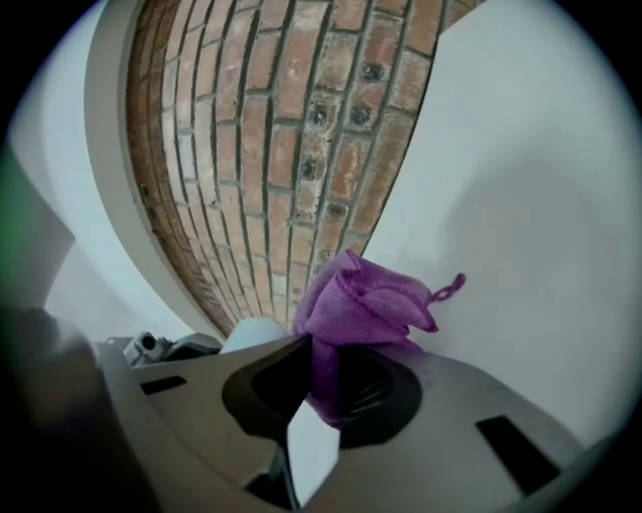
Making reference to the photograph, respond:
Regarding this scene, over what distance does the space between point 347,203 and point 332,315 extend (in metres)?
0.24

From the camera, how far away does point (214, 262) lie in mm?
442

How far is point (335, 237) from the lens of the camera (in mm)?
338

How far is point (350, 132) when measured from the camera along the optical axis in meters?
0.20

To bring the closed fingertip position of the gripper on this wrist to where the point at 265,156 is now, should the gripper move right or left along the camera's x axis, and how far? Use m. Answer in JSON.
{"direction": "left", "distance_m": 0.102}

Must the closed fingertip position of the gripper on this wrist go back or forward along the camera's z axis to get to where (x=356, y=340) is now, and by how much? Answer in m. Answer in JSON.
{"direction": "back", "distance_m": 0.029}

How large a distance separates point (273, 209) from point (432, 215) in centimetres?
28.9

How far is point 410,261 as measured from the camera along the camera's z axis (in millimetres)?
189

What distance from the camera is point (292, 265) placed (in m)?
0.41

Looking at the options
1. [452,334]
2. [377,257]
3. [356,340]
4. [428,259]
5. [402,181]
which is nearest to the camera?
[356,340]

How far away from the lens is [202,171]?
0.25 m

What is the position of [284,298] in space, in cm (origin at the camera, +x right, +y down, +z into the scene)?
(-14.7, 14.4, 52.8)

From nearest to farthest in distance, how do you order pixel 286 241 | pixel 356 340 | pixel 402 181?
1. pixel 356 340
2. pixel 402 181
3. pixel 286 241

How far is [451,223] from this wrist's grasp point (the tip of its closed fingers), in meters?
0.16

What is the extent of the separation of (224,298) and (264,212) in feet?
1.68

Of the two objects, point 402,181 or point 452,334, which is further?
point 402,181

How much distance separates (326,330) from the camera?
0.09m

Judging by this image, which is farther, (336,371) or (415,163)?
(415,163)

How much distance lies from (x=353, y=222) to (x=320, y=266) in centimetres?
15.0

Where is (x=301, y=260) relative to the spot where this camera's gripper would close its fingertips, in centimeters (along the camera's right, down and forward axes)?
(-5.5, -4.9, 28.8)

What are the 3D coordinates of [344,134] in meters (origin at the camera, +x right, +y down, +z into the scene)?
(0.032, -0.201, 0.204)

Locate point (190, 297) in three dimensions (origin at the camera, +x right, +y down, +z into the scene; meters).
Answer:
(-0.697, 0.200, 0.616)

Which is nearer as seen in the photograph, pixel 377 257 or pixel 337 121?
pixel 337 121

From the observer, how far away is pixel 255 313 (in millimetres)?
645

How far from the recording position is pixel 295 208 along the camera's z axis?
301 mm

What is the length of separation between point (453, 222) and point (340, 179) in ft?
0.65

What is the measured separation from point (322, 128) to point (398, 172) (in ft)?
0.49
